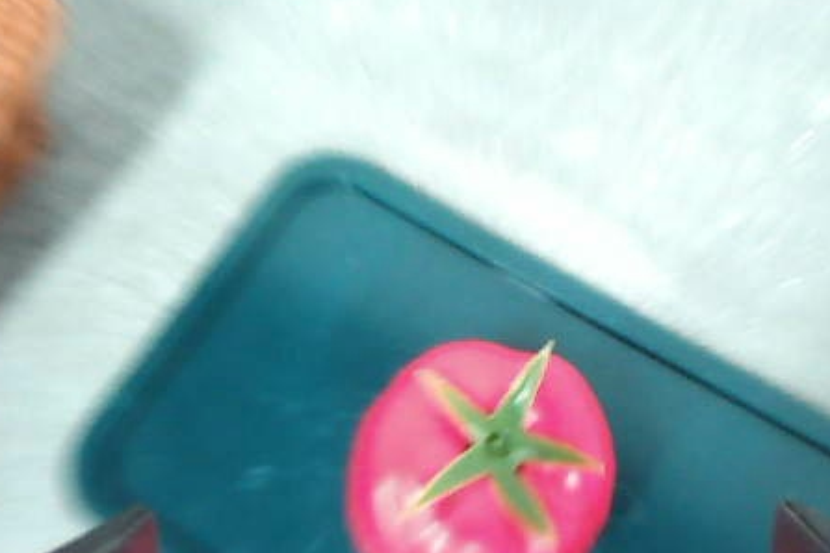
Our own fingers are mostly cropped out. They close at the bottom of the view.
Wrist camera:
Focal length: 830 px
Query: Teleop check — nudging the hand 0.1 m forward, would it still be short of the tray near (255, 398)?
Options: Yes | No
Result: Yes
Query: What is the depth gap between the gripper fingertips and the tomato near (479, 474), along the approach direction only?
Options: 0.179 m | 0.089 m
Result: 0.089 m
Query: how much do we shift the wrist sideways to center the fingers on the tray near (255, 398)
Options: 0.075 m to the left | 0.075 m to the right
Result: 0.075 m to the left
Query: Tell me the sideways offset of the tomato near (479, 474) relative to the end effector.
Result: 0.003 m to the right.
